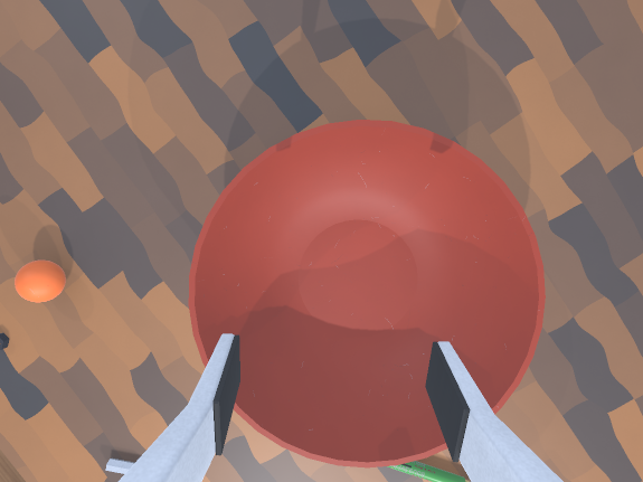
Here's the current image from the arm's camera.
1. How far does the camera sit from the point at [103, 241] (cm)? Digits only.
24.6
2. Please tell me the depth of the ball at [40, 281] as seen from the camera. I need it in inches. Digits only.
8.9
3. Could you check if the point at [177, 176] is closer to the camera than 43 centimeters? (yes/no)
Yes
